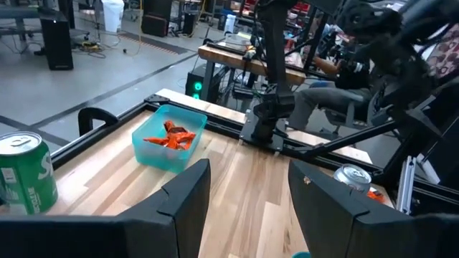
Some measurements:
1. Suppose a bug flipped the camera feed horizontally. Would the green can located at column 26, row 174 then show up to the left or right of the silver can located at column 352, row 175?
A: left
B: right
B: right
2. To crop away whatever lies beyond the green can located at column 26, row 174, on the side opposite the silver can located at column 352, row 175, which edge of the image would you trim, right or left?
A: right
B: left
B: left
